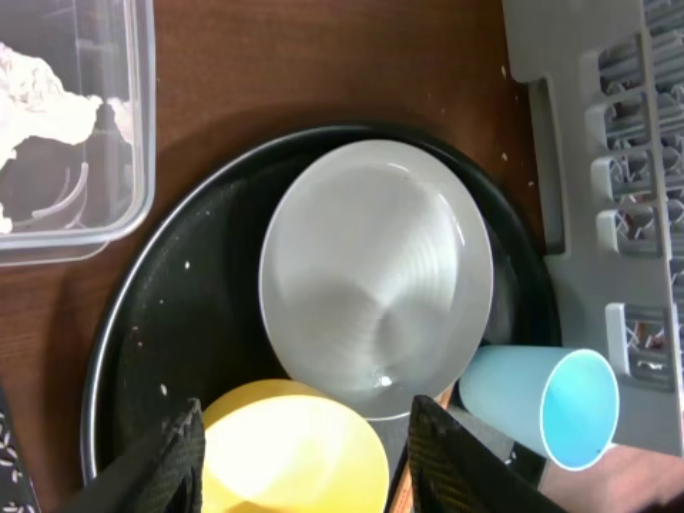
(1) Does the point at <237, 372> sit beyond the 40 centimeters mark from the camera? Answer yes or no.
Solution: No.
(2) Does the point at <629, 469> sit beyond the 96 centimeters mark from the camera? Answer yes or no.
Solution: No.
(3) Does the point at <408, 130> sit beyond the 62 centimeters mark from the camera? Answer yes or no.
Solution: No.
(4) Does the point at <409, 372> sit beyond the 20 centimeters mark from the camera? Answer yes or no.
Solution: Yes.
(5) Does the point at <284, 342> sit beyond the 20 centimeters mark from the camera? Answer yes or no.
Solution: Yes.
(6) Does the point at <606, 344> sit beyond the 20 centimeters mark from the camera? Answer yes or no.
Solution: Yes.
